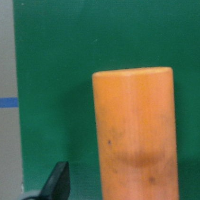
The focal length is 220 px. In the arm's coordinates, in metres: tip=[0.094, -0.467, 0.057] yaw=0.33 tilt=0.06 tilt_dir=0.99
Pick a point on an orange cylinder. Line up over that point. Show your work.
Orange cylinder: at (134, 123)
Spot straight below the gripper: (134, 165)
Error right in the image ~ -0.004 m
Error up in the image ~ 0.041 m
Image right, in the arm's axes = (cos(yaw), sin(yaw)) = (cos(0.33), sin(0.33)) = (0.946, 0.324)
Image up, in the arm's axes = (-sin(yaw), cos(yaw)) = (-0.324, 0.946)
Move = error right * image right + error up * image up = -0.004 * (0.946, 0.324) + 0.041 * (-0.324, 0.946) = (-0.017, 0.037) m
New position = tip + move = (0.094, -0.467) + (-0.017, 0.037) = (0.077, -0.430) m
Distance to move = sqrt((-0.017)**2 + 0.037**2) = 0.041 m
Lined up before the move (within 0.02 m)? 0.041 >= 0.02, so no
